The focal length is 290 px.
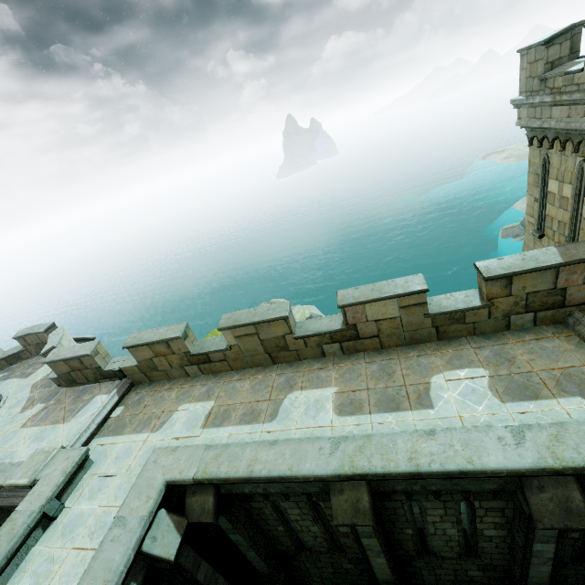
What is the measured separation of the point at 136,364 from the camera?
10.6 m

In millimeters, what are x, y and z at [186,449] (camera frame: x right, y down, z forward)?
(-2547, 3749, 6996)

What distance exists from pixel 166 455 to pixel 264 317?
4194 mm

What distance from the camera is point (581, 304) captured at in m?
7.09

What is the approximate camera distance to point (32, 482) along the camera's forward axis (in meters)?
7.72

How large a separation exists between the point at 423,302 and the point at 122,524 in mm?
8348

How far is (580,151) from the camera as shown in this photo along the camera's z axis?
742 cm

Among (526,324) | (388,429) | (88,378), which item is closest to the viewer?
(388,429)

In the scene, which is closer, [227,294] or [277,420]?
[277,420]

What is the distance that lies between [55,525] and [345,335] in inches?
340

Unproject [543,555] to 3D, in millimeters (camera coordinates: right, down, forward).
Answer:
(4808, 5036, 5605)

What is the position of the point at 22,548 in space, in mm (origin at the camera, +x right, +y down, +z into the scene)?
(-6046, 5739, 6547)

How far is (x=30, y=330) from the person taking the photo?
15266 mm

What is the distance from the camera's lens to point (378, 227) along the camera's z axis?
75.9 metres

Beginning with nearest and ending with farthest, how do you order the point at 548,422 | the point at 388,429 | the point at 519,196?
1. the point at 548,422
2. the point at 388,429
3. the point at 519,196

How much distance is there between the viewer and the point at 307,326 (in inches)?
351

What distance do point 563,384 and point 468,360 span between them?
1.76 m

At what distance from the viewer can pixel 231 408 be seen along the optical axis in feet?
28.0

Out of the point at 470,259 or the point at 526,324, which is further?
the point at 470,259

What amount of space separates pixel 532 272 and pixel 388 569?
25.4ft

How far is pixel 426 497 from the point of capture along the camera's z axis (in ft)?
19.7

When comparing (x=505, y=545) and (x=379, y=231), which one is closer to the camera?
(x=505, y=545)

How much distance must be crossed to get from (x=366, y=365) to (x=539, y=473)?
4179 mm
